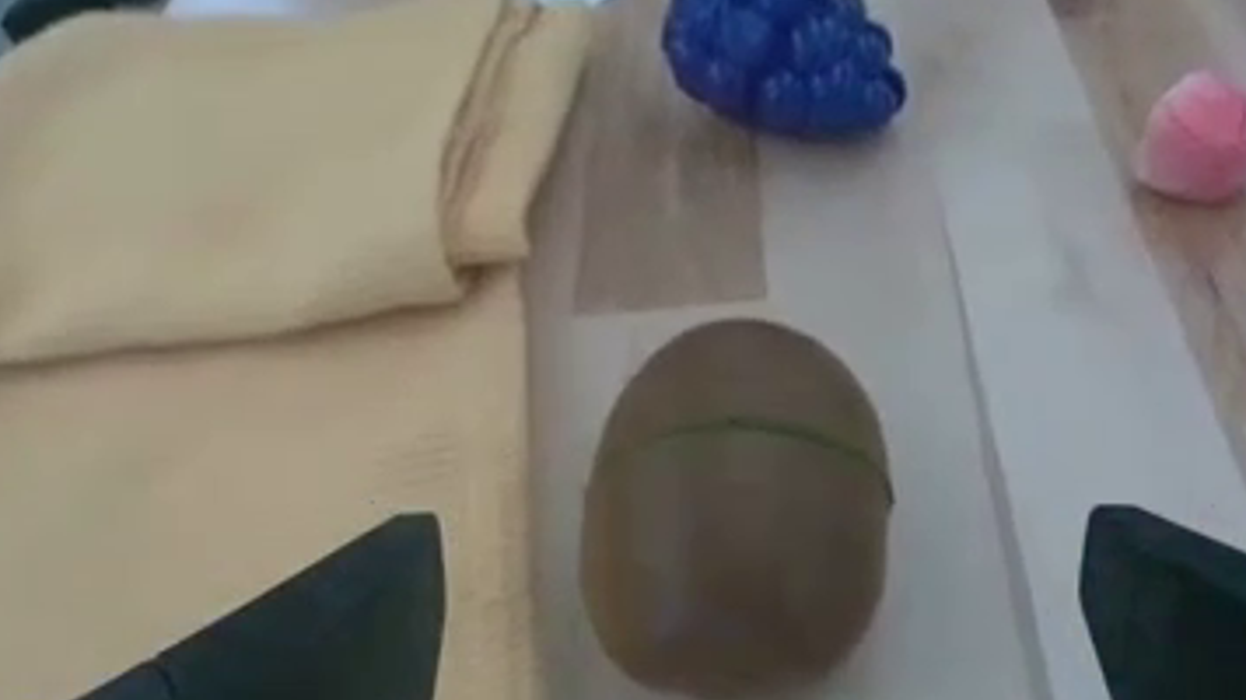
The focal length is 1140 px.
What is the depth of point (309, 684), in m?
0.07
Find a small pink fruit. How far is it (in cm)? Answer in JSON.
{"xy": [1205, 138], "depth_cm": 25.3}
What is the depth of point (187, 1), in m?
0.41
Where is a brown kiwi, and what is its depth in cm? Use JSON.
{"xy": [743, 498], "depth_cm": 17.3}
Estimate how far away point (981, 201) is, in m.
0.28
